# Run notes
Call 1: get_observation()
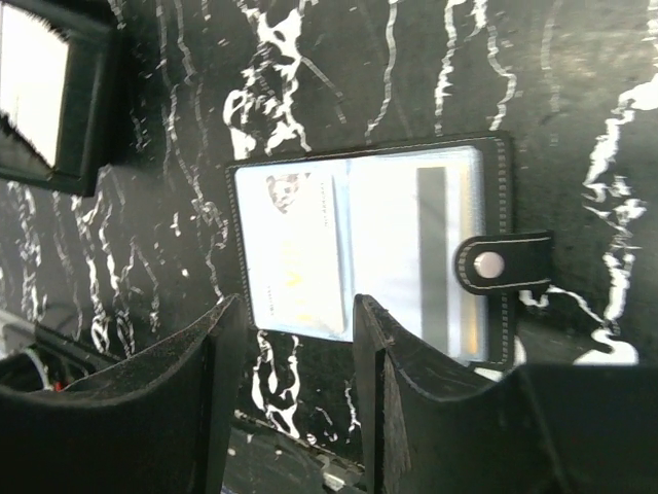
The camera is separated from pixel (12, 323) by 0.52 m.
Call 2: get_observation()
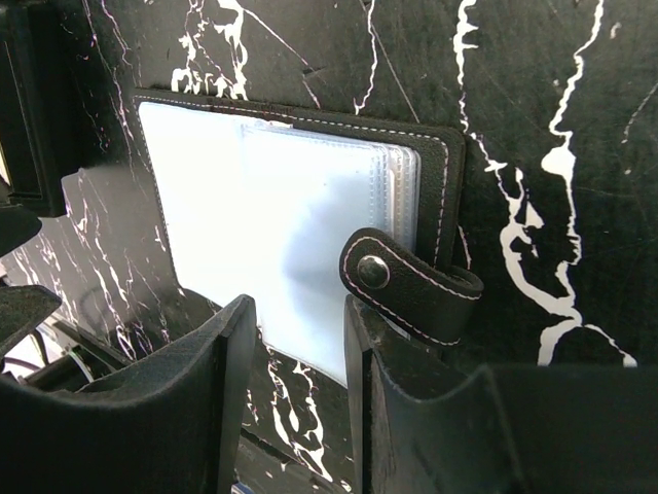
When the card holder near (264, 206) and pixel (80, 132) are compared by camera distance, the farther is pixel (80, 132).
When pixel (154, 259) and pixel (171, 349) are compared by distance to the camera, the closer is pixel (171, 349).
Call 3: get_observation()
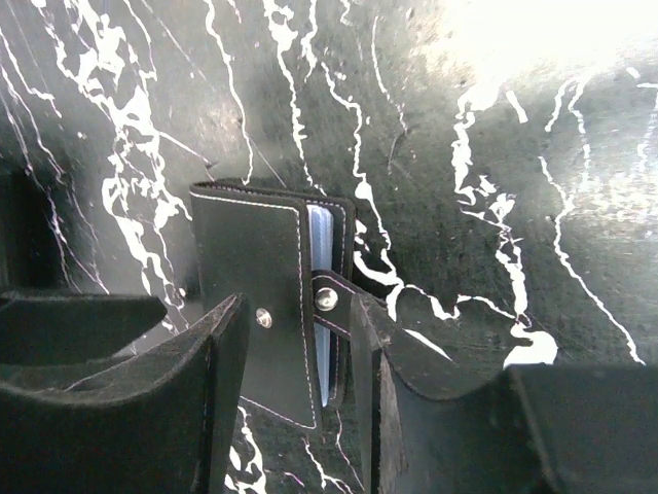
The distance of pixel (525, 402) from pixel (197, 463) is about 0.07 m.
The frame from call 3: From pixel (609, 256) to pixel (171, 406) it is 0.15 m.
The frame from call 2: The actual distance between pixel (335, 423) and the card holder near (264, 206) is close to 0.11 m.
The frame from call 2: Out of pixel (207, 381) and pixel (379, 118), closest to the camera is pixel (207, 381).
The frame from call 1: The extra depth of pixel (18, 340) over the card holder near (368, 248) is 0.30 m.
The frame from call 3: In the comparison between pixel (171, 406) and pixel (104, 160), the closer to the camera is pixel (171, 406).
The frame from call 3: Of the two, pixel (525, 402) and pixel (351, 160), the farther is pixel (351, 160).
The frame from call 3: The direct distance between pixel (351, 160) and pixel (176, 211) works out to 0.10 m.
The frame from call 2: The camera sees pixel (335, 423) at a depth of 0.21 m.
